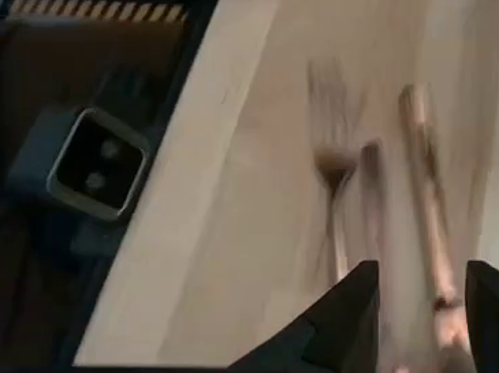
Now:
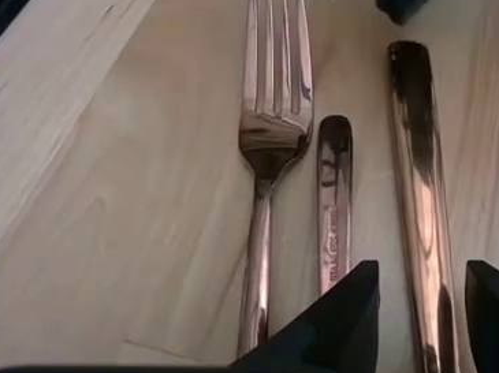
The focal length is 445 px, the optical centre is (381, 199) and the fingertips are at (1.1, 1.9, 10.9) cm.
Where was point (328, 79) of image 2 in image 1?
[363, 121]
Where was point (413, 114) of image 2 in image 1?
[421, 139]
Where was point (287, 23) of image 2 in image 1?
[335, 88]
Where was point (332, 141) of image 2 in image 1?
[370, 162]
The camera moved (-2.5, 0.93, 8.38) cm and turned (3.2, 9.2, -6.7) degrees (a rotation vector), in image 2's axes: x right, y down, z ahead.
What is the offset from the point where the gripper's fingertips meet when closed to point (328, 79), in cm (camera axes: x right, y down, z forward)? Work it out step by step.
In image 1: (363, 121)
Lens distortion: small
Without the rotation = (363, 121) rotated by (-3.2, -9.2, 6.7) degrees = (299, 139)
Parallax in y = 139 - 79 = 60 px
Pixels from centre = 139 - 199 = -60 px
Depth = (focal length * move down - pixels from centre * move ahead) / parallax = (445 * 0.93 - (-60) * 8.38) / 60 = (413.85 - (-502.8)) / 60 = 916.65 / 60 = 15.3 cm
Right of the camera = (x - centre x) * depth / focal length = (328 - 381) * 15.3 / 445 = -1.8 cm
Down from the camera = (y - centre y) * depth / focal length = (79 - 199) * 15.3 / 445 = -4.1 cm
From the fingertips = (right, down, depth) - fingertips = (-1.8, -4.1, 15.3) - (1.1, 1.9, 10.9) = (-2.9, -6.0, 4.4) cm
If I closed now, would that point be between the fingertips? no
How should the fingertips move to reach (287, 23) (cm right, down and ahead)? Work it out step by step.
In image 1: (335, 88)
Lens distortion: small
Without the rotation = (335, 88) rotated by (-3.2, -9.2, 6.7) degrees = (274, 103)
Parallax in y = 103 - 23 = 80 px
Pixels from centre = 103 - 199 = -96 px
Depth = (focal length * move down - pixels from centre * move ahead) / parallax = (445 * 0.93 - (-96) * 8.38) / 80 = (413.85 - (-804.48)) / 80 = 1218.33 / 80 = 15.2 cm
Right of the camera = (x - centre x) * depth / focal length = (287 - 381) * 15.2 / 445 = -3.2 cm
Down from the camera = (y - centre y) * depth / focal length = (23 - 199) * 15.2 / 445 = -6.0 cm
From the fingertips = (right, down, depth) - fingertips = (-3.2, -6.0, 15.2) - (1.1, 1.9, 10.9) = (-4.3, -7.9, 4.3) cm
If I closed now, would that point be between the fingertips? no
